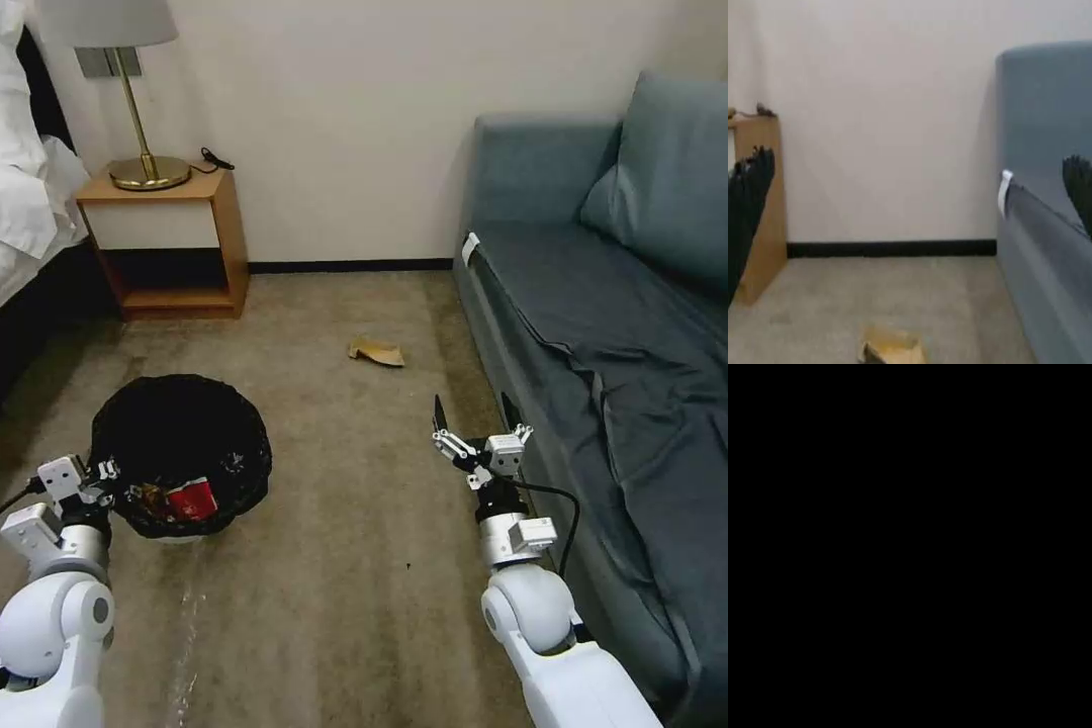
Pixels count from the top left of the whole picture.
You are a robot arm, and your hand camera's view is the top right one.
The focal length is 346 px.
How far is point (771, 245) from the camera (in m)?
1.239
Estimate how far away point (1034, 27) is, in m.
1.222
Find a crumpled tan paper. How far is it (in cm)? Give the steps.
Pixel: (893, 351)
Edge pixels: (860, 339), (927, 360)
Apparent span = √((927 - 860)² + (360 - 339)²) = 70 px
True span ≈ 16.2 cm
Distance from the camera = focal length · true span / apparent span = 346 · 16.2 / 70 = 80.1 cm
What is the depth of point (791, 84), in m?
1.337
